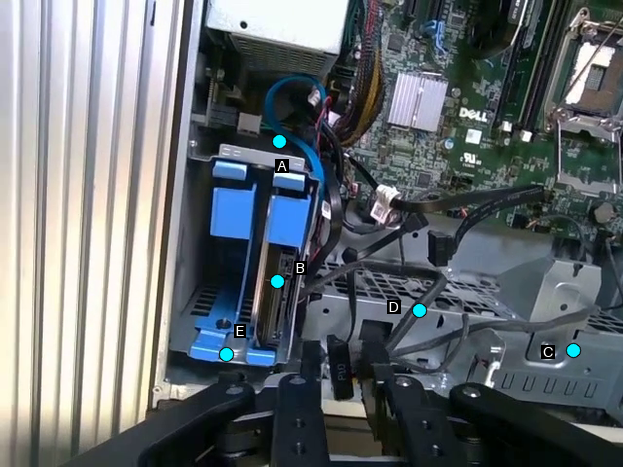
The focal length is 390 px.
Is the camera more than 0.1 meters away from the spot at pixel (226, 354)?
yes
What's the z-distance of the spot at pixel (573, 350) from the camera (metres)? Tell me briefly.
Around 0.31 meters.
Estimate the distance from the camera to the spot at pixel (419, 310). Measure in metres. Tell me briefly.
0.27 meters or so.
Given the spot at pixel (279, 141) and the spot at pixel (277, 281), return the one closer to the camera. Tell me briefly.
The spot at pixel (277, 281), I think.
